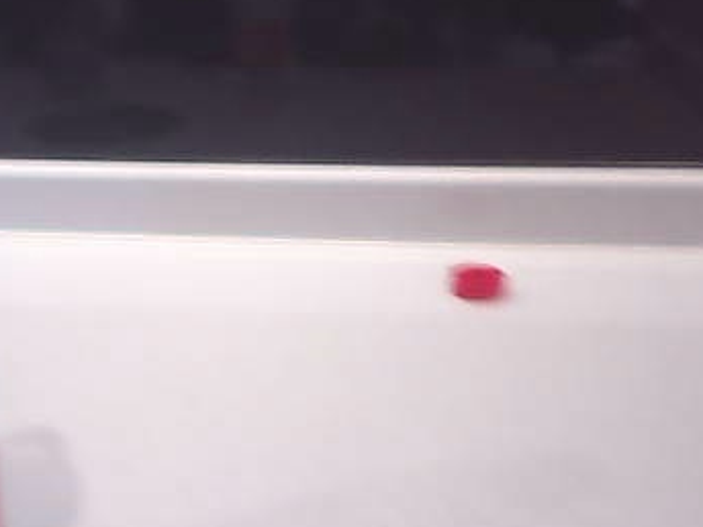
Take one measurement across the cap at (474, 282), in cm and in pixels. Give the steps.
Real span: about 3.7 cm
Endpoints: (448, 282), (509, 282)
Apparent span = 509 - 448 = 61 px
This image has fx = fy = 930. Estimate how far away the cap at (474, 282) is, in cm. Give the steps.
Depth = focal length * real span / apparent span = 930 * 3.7 / 61 = 56.4 cm
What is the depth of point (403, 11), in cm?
63.4
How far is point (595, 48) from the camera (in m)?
0.62
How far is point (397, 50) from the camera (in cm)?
64.4
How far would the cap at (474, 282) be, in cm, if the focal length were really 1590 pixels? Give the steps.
Depth = focal length * real span / apparent span = 1590 * 3.7 / 61 = 96.4 cm
